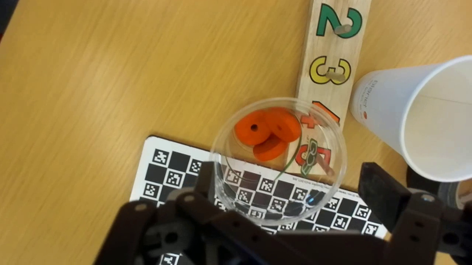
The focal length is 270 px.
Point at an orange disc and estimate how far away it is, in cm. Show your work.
Position in the image: (251, 128)
Opposite edges: (235, 135), (266, 124)
Size in pixels = √((266 - 235)² + (135 - 124)²) = 33 px
Real size ≈ 3.2 cm
Depth = focal length · real size / size in pixels = 270 · 3.2 / 33 = 26.2 cm
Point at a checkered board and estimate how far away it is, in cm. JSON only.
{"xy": [171, 160], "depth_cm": 28.5}
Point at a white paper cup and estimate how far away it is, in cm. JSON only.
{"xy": [423, 129], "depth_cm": 25.2}
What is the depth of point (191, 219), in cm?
10.4
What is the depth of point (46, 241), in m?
0.314
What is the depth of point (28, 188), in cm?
29.4
